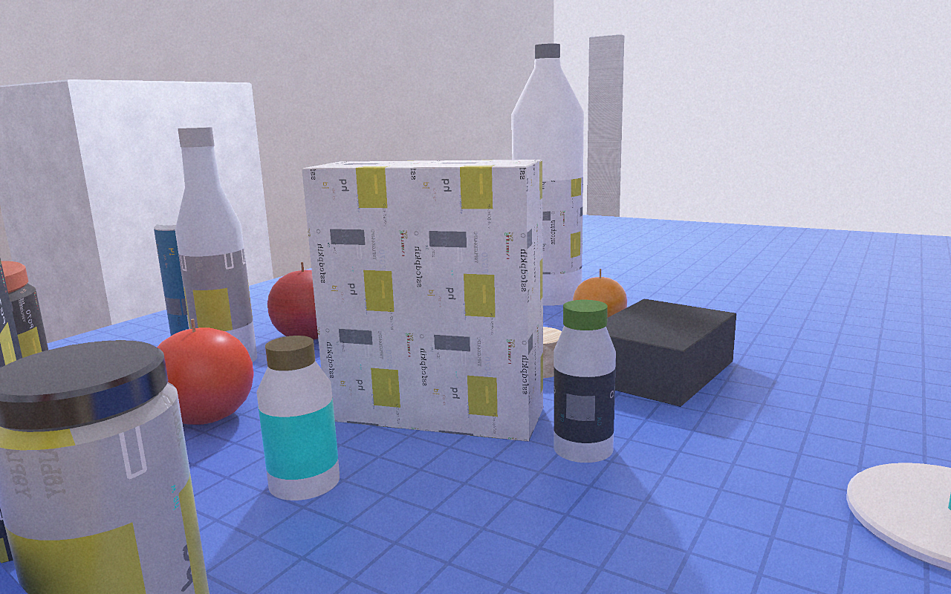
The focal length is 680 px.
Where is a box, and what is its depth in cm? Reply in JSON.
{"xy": [430, 292], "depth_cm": 49.5}
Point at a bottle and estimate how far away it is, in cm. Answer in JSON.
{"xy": [584, 384], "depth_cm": 45.9}
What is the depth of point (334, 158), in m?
4.49
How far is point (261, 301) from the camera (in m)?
0.91
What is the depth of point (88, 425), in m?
0.26
